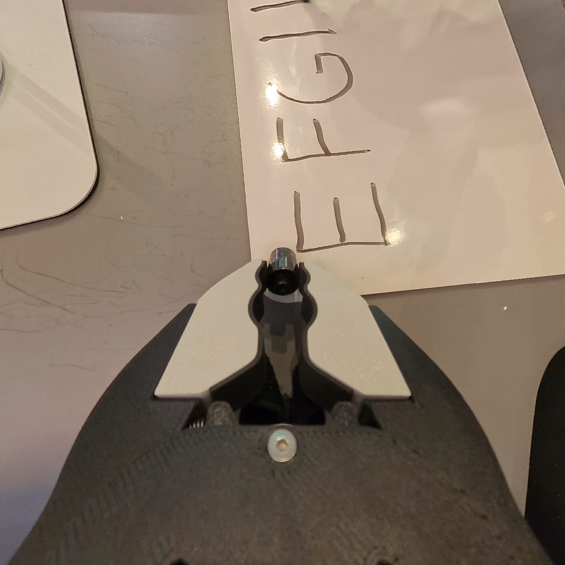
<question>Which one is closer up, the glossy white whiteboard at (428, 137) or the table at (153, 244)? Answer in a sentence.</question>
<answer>The closer one is the table.</answer>
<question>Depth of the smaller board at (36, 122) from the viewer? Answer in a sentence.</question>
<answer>It's about 154 mm away.</answer>
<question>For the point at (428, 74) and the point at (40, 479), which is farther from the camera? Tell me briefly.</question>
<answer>Looks like the point at (428, 74).</answer>
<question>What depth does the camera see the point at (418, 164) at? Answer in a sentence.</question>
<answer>It's about 169 mm away.</answer>
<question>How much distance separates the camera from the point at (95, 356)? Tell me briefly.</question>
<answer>Close to 133 mm.</answer>
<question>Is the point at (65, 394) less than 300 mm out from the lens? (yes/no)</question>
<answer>Yes.</answer>
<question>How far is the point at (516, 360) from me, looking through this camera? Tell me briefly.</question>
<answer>Around 147 mm.</answer>
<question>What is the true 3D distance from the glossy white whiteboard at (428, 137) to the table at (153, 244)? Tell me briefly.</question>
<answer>Best guess: 206 mm.</answer>
